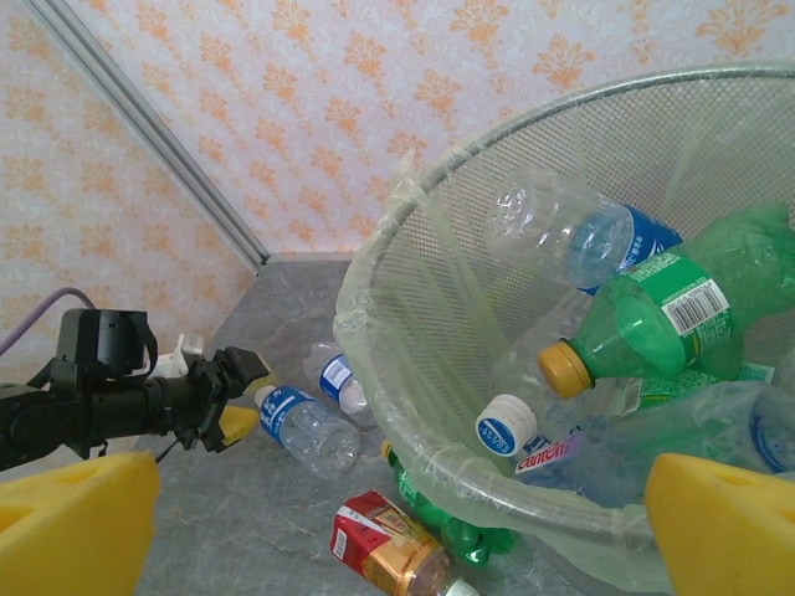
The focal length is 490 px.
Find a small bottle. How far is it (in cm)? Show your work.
Location: (311, 431)
Endpoints: (289, 449), (321, 404)
Apparent size = √((321 - 289)² + (449 - 404)²) = 55 px
Physical size ≈ 5.8 cm
Distance from the camera = focal length · physical size / apparent size = 490 · 5.8 / 55 = 51.7 cm
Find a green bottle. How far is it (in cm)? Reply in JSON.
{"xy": [677, 311], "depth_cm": 24.9}
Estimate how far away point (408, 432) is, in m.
0.186
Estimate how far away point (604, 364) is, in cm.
26.4
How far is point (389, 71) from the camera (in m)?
0.558
